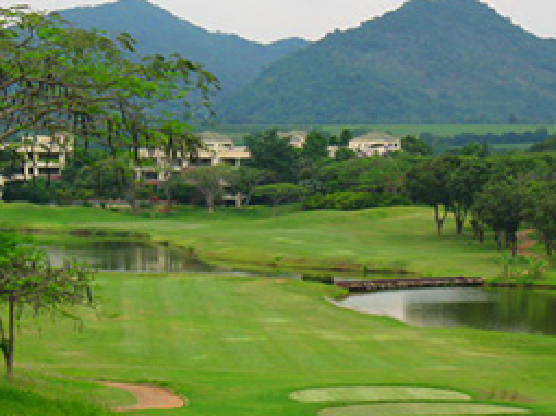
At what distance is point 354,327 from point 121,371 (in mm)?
19505

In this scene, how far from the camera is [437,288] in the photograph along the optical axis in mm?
75910

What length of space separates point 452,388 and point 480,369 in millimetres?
7144

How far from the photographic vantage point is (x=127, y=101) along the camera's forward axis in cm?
2146

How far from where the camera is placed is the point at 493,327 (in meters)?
58.1

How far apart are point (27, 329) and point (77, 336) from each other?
2.96 metres

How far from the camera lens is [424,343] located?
4698 cm

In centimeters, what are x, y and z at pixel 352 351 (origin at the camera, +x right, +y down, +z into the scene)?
(330, 634, 4428)

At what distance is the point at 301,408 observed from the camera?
90.1 ft

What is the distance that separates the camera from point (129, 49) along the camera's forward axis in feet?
68.4

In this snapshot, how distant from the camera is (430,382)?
108 feet

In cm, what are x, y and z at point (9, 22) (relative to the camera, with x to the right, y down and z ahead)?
(-561, -390, 2147)

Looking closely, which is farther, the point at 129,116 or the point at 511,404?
the point at 511,404

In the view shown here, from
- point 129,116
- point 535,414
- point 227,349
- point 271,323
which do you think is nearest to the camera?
point 129,116

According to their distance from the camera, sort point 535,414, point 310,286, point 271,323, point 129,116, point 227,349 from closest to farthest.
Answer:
point 129,116 → point 535,414 → point 227,349 → point 271,323 → point 310,286

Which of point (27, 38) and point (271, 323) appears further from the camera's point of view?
point (271, 323)

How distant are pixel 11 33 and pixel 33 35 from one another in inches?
21.7

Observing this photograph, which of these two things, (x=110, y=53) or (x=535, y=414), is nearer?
(x=110, y=53)

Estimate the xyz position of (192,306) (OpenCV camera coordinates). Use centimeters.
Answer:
(-493, 575, 5958)

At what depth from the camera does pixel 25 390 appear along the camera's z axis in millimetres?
20071

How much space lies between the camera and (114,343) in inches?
1772

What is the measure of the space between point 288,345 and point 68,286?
18.3 meters

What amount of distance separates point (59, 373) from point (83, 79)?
15.6 metres
